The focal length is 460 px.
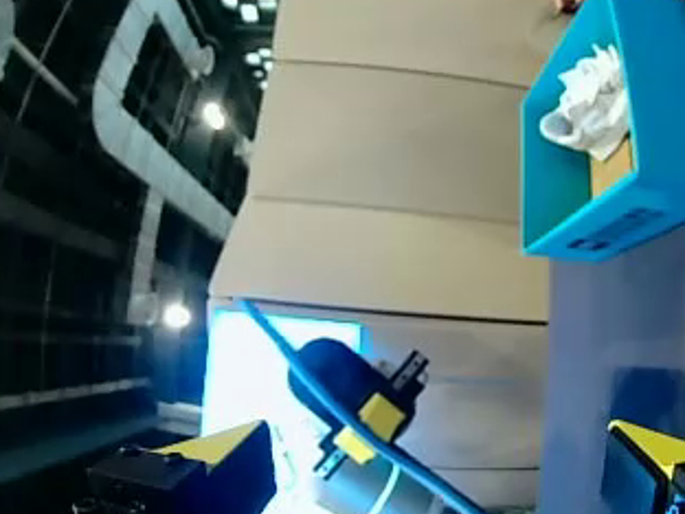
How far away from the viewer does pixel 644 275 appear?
0.557 m

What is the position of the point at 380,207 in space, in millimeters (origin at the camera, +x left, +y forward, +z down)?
(-199, 2422, -259)

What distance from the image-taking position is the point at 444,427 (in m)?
2.034

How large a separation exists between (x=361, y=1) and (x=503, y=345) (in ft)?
6.644

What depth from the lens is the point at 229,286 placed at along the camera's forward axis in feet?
6.822

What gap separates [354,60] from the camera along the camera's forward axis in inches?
96.81

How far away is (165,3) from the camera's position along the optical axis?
471.6cm

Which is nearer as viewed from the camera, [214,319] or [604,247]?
[604,247]

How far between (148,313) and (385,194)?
4638mm

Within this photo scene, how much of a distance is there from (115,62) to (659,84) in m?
5.372

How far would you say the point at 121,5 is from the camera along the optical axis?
4.196 metres

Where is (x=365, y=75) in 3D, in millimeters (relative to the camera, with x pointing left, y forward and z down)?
(-100, 2469, -1015)

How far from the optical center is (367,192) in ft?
7.979

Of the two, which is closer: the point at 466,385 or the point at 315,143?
the point at 466,385

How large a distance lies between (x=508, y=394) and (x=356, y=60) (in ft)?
6.393

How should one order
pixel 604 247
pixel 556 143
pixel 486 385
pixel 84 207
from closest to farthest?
pixel 604 247, pixel 556 143, pixel 486 385, pixel 84 207

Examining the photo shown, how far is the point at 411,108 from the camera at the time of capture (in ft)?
8.002

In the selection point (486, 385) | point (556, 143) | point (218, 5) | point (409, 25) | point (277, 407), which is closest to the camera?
point (556, 143)

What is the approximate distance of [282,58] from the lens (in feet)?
8.197

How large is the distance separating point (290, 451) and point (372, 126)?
66.26 inches

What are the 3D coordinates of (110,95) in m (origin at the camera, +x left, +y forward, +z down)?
(2.697, 4.554, -1.766)

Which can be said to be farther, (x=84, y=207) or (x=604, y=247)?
(x=84, y=207)

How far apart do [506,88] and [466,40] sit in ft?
1.192
